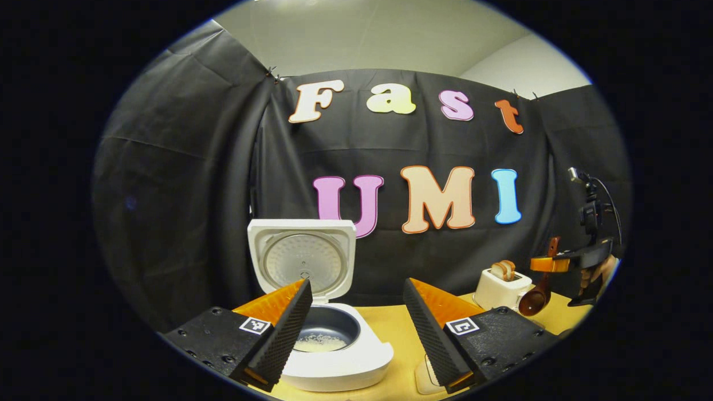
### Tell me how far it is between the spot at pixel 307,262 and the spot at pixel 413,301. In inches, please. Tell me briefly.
Somewhere around 12.4 inches.

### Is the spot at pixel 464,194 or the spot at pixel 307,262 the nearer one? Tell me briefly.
The spot at pixel 307,262 is nearer.

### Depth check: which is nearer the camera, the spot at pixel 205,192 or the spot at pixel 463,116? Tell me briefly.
The spot at pixel 205,192 is closer to the camera.

